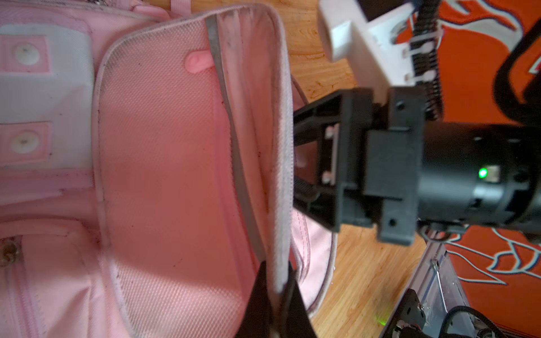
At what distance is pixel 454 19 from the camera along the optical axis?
0.38 metres

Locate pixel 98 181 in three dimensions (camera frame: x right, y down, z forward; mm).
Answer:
(-125, 13, 134)

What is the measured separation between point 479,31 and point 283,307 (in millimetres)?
558

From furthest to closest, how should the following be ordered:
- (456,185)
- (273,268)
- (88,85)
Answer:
(88,85) > (456,185) > (273,268)

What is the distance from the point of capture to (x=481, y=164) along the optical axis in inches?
3.75

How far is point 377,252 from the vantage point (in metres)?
0.38

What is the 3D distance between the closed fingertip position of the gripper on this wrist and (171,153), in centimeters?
10.9

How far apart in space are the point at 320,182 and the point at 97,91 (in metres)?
0.18

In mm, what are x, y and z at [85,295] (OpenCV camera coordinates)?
(-119, 78, 119)

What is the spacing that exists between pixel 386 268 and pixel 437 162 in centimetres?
38.0

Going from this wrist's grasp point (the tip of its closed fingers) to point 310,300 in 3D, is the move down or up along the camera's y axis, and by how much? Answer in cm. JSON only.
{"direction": "down", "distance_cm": 5.4}

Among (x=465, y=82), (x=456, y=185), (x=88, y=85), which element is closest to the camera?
(x=456, y=185)

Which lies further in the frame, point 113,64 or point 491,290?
point 491,290

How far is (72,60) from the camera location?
0.14 meters

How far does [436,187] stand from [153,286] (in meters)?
0.18

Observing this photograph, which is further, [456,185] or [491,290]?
[491,290]

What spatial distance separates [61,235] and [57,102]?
0.273 feet

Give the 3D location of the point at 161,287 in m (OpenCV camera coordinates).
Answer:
(-0.075, 0.078, 0.126)

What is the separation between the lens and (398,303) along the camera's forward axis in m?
0.38

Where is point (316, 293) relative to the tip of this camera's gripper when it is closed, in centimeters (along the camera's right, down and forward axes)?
(3.5, 4.8, 5.9)

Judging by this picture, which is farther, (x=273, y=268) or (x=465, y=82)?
(x=465, y=82)

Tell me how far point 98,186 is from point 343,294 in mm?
357

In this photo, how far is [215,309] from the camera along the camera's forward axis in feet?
0.42

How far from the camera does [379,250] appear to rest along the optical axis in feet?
1.26

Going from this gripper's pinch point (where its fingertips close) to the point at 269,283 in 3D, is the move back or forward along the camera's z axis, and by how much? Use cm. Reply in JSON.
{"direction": "back", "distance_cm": 2.2}

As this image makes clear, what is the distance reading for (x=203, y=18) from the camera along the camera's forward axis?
0.17 metres

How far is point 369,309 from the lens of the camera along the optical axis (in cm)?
33.9
